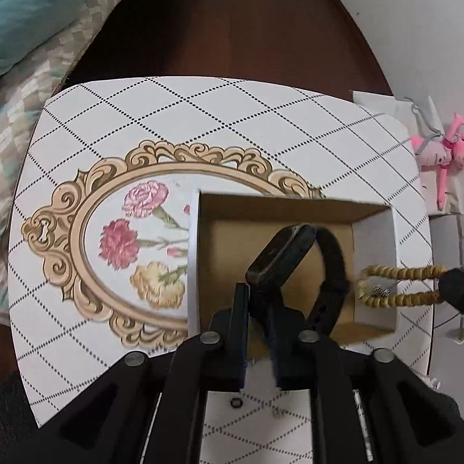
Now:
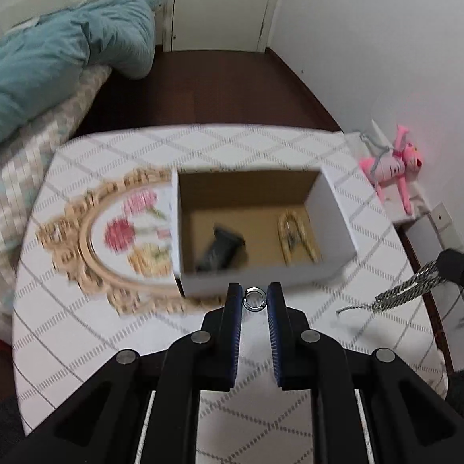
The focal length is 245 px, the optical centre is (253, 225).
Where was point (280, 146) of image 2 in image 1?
[337, 130]
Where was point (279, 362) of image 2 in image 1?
on the gripper
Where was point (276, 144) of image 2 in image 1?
[333, 125]
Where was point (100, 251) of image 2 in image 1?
[96, 264]
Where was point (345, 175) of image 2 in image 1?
[402, 186]
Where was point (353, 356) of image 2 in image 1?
on the gripper
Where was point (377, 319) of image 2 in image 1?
hidden
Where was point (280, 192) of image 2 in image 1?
[330, 215]
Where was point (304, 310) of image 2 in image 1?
hidden
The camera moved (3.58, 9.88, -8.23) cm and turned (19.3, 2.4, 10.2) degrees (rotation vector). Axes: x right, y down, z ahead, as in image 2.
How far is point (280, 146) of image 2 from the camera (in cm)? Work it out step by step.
Match in image 1: (337, 130)
Lens distortion: too large to triangulate
Depth ≈ 40.9 cm
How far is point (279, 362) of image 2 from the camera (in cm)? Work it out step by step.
Match in image 1: it moves with the camera, so can't triangulate
Depth ≈ 7.2 cm
